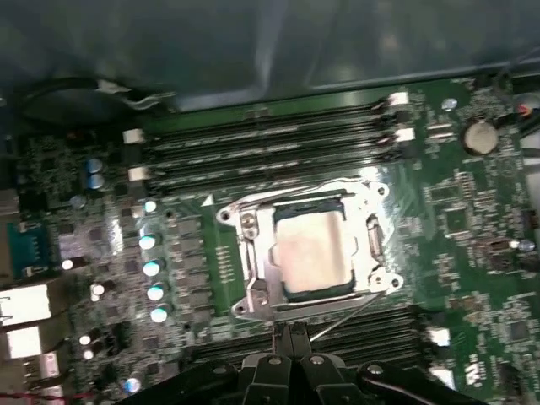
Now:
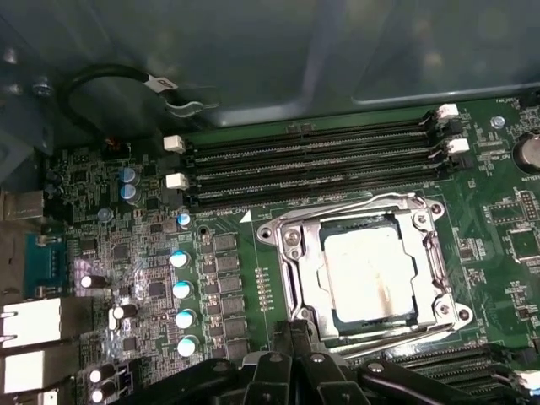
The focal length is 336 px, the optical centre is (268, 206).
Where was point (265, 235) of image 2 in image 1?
[225, 217]
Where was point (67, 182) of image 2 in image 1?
[37, 170]
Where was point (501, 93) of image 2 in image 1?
[457, 74]
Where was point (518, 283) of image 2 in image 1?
[445, 255]
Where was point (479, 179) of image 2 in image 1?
[424, 161]
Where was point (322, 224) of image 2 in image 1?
[276, 207]
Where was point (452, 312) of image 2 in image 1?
[385, 281]
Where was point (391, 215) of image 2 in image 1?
[339, 198]
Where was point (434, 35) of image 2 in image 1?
[379, 39]
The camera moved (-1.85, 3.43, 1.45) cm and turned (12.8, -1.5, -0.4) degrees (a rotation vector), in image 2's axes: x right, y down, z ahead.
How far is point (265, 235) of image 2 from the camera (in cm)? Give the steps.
Match in image 1: (225, 217)
Lens distortion: small
Without the rotation = (225, 217) rotated by (-12.8, 1.5, 0.4) degrees = (232, 294)
Parallax in y = 294 - 235 = 59 px
Pixels from centre = 294 - 206 = 88 px
Depth = (focal length * move down - pixels from centre * move ahead) / parallax = (336 * 3.43 - 88 * 1.45) / 59 = (1152.48 - 127.6) / 59 = 1024.88 / 59 = 17.4 cm
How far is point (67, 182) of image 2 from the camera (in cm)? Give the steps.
Match in image 1: (37, 170)
Lens distortion: small
Without the rotation = (37, 170) rotated by (-12.8, 1.5, 0.4) degrees = (50, 244)
Parallax in y = 244 - 182 = 62 px
Pixels from centre = 244 - 206 = 38 px
Depth = (focal length * move down - pixels from centre * move ahead) / parallax = (336 * 3.43 - 38 * 1.45) / 62 = (1152.48 - 55.1) / 62 = 1097.38 / 62 = 17.7 cm
